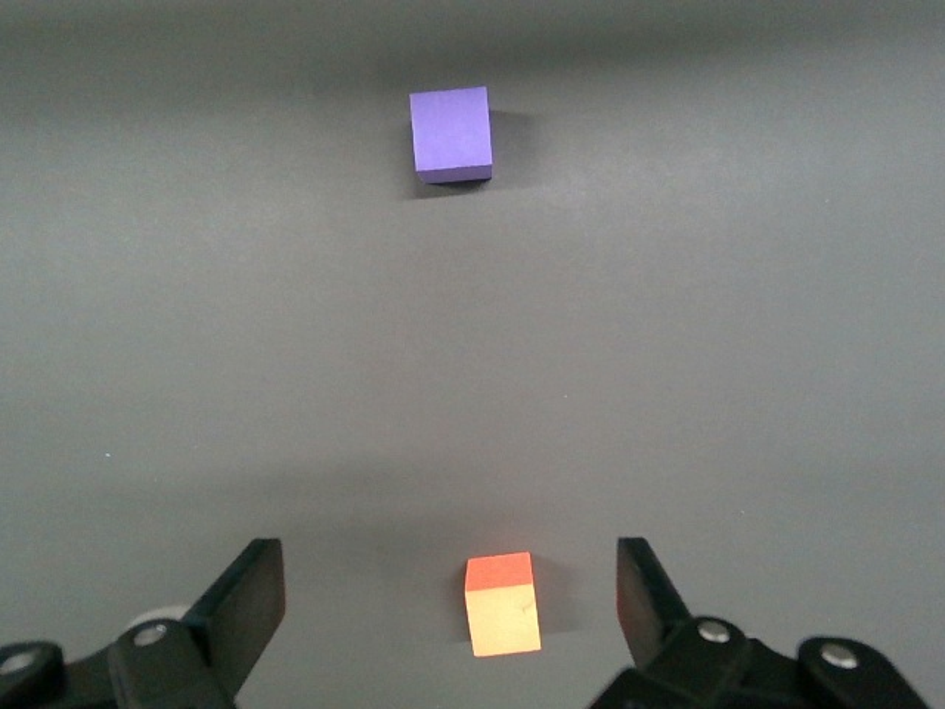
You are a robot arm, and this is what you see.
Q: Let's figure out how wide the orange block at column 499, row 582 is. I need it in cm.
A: 5.9 cm
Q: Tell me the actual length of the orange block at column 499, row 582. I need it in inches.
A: My estimate is 3.3 in.
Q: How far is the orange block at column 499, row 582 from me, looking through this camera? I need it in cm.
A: The camera is 50.6 cm from the orange block at column 499, row 582.
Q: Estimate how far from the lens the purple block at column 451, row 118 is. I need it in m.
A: Approximately 0.453 m.
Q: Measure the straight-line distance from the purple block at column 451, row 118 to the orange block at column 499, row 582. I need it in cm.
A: Roughly 39.5 cm in a straight line.
